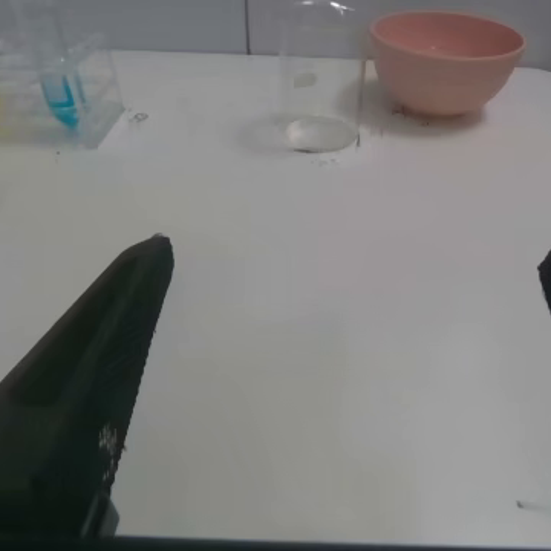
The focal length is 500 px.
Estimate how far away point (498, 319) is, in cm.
30.2
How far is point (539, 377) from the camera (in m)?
0.27
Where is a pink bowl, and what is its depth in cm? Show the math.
Position in the image: (443, 83)
Edge pixels: (375, 63), (516, 63)
Span in the image = 516 − 375 = 141 px
Physical span ≈ 12.7 cm
Depth = focal length × physical span / span in the image = 500 × 12.7 / 141 = 45.0 cm
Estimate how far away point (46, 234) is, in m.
0.35
